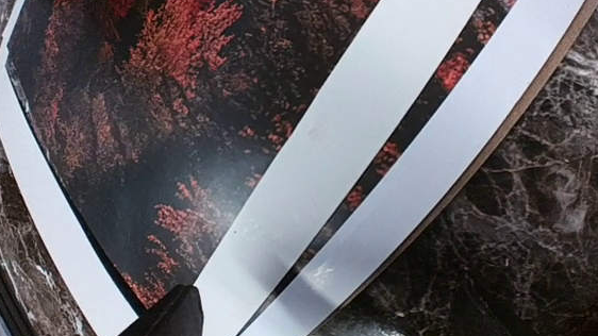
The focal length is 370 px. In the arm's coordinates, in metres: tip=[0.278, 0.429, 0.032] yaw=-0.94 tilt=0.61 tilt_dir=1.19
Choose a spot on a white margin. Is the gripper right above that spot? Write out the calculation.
White margin: pixel (468, 118)
Where the gripper would land: (338, 293)
Offset right in the picture: about 0.037 m
Offset up in the picture: about 0.052 m
Picture right, in the arm's axes = (cos(yaw), sin(yaw)) = (cos(-0.94), sin(-0.94)) = (0.590, -0.808)
Picture up, in the arm's axes = (-sin(yaw), cos(yaw)) = (0.808, 0.590)
Move = offset right * picture right + offset up * picture up = 0.037 * (0.590, -0.808) + 0.052 * (0.808, 0.590) = (0.064, 0.001) m
New position = tip + move = (0.278, 0.429) + (0.064, 0.001) = (0.342, 0.430) m
Distance to move = sqrt(0.064^2 + 0.001^2) = 0.064 m
Lined up (within 0.02 m)? 0.064 >= 0.02, so no
